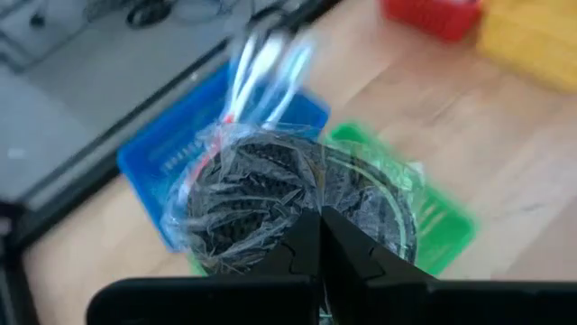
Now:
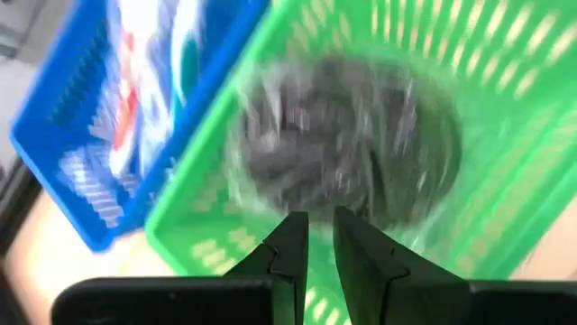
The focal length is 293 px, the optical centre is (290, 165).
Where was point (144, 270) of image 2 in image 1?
hidden
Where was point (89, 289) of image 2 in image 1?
on the gripper
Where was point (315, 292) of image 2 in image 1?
hidden
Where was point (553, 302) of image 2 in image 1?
on the gripper
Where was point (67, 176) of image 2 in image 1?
[152, 193]
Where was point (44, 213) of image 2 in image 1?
[87, 218]
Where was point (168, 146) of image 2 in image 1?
hidden
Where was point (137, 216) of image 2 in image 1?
hidden
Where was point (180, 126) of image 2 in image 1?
hidden
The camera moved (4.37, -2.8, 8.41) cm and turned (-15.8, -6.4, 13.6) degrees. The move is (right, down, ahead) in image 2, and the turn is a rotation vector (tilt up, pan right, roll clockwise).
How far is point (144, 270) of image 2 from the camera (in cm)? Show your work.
Match in image 1: hidden, so can't triangulate
Depth: about 20.1 cm
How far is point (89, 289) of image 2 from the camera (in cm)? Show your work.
Match in image 1: it moves with the camera, so can't triangulate
Depth: about 3.6 cm
